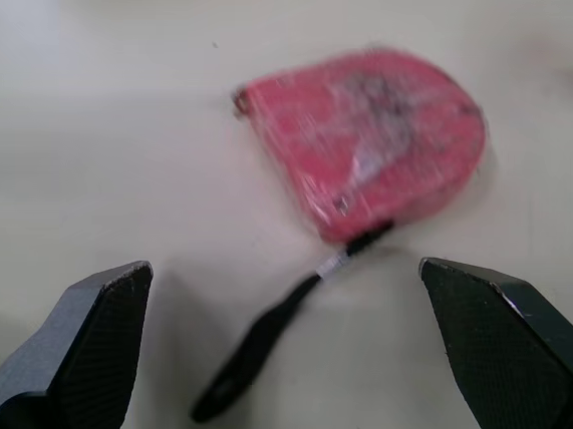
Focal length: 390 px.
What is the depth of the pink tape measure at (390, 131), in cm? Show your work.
Real size ~ 5.7 cm
Edge pixels: (277, 168), (476, 103)
Size in pixels = sqrt((476 - 277)**2 + (168 - 103)**2) = 209 px
Depth = focal length * real size / size in pixels = 390 * 5.7 / 209 = 10.6 cm
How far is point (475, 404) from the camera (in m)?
0.077
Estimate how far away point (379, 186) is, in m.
0.098
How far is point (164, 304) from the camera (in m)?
0.102
